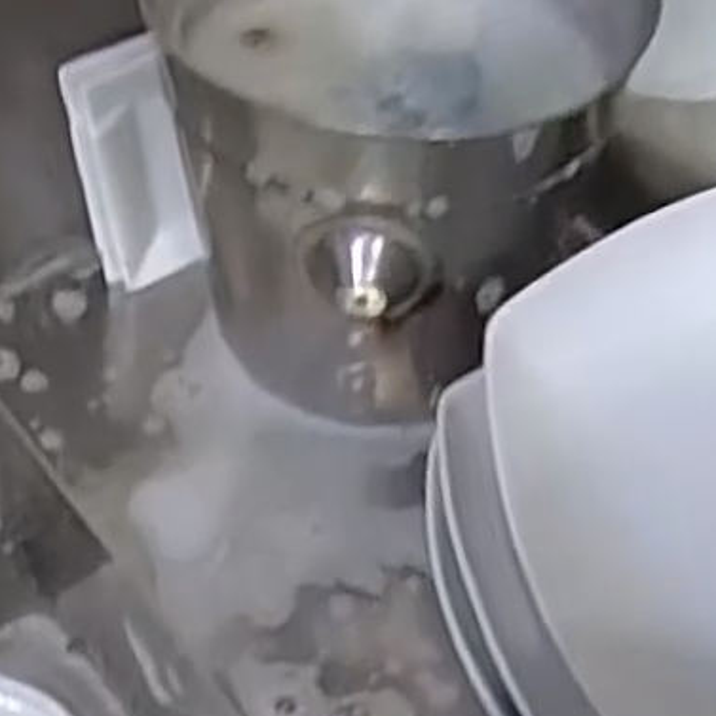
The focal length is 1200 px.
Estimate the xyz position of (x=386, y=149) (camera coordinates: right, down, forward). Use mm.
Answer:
(12, -83, 500)

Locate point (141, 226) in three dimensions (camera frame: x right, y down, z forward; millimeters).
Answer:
(-111, -66, 635)

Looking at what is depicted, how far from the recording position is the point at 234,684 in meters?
0.50

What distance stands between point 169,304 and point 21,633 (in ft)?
0.86

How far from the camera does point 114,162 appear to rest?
601 mm

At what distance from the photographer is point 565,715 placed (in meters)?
0.40

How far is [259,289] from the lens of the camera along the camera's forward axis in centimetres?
57.1

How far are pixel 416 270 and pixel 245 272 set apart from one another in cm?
10.3

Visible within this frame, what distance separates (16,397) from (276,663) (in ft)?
0.66

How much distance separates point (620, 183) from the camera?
662mm

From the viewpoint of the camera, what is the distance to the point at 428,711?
0.49 meters

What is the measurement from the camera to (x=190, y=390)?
23.99 inches

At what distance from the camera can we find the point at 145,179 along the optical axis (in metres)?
0.62

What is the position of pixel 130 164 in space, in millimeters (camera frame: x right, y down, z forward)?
(-111, -93, 610)

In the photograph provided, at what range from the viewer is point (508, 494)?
0.42m

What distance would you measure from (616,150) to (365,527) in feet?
0.82

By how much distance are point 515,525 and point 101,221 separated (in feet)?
0.98

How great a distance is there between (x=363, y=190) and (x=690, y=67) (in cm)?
26.0
